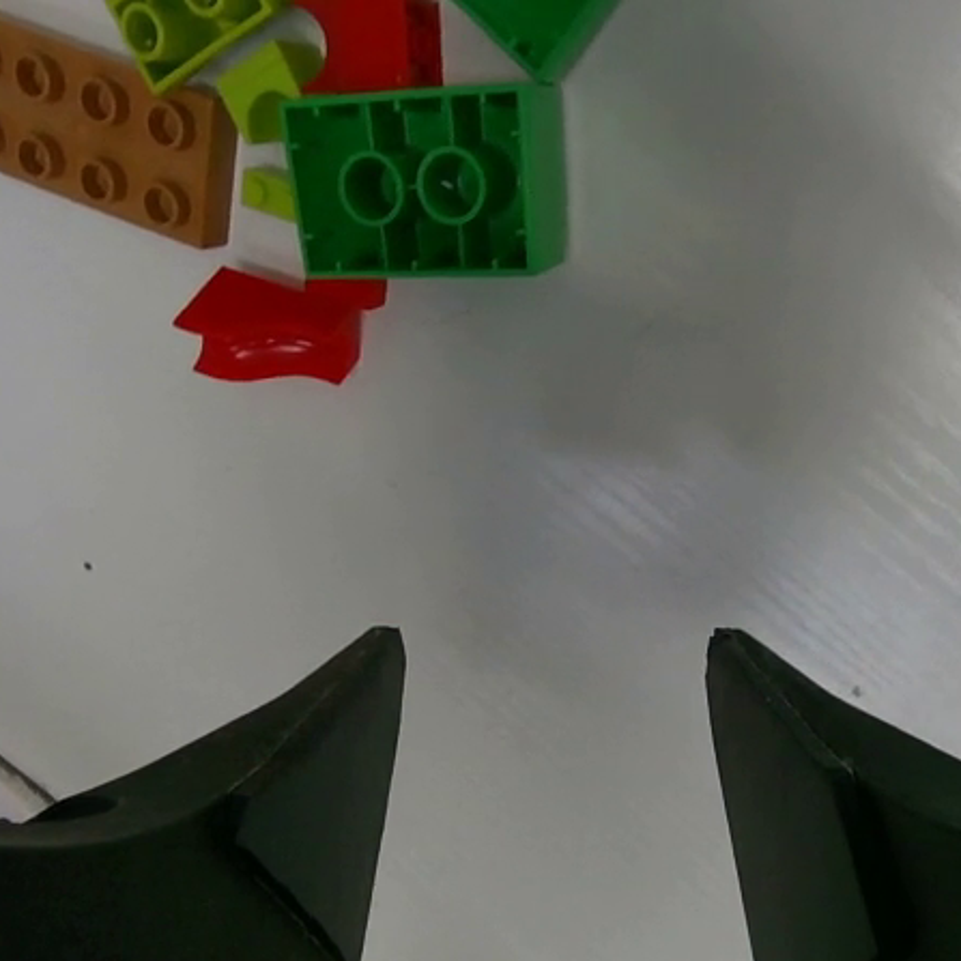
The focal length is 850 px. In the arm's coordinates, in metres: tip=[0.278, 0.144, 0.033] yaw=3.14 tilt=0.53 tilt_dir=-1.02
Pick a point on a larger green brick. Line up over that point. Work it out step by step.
Larger green brick: pixel (416, 181)
Where the gripper would land: (618, 537)
Error right in the image ≈ -0.035 m
Error up in the image ≈ 0.076 m
Image right, in the arm's axes = (cos(yaw), sin(yaw)) = (cos(3.14), sin(3.14)) = (-1.000, 0.002)
Image up, in the arm's axes = (-sin(yaw), cos(yaw)) = (-0.002, -1.000)
Move = error right * image right + error up * image up = -0.035 * (-1.000, 0.002) + 0.076 * (-0.002, -1.000) = (0.035, -0.076) m
Goal = tip + move = (0.278, 0.144) + (0.035, -0.076) = (0.313, 0.068) m
Distance to move = sqrt(0.035^2 + (-0.076)^2) = 0.084 m
Lined up already (within 0.02 m)? 0.084 >= 0.02, so no
